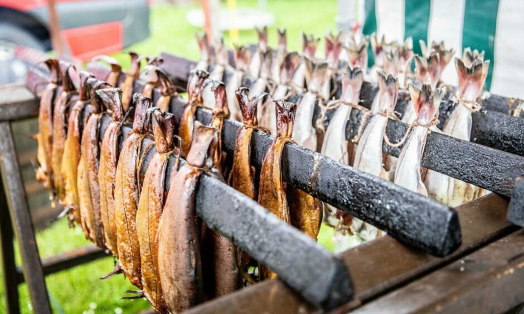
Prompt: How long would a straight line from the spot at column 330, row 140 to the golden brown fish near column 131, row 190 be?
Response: about 1.3 feet

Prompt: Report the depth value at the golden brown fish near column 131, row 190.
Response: about 3.8 feet

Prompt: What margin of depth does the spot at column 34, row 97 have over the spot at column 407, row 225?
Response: about 2.3 feet

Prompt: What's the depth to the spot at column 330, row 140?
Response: about 4.3 feet

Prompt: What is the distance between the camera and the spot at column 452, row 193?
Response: about 4.3 feet

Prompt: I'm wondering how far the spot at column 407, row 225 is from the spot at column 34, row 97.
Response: about 3.4 feet

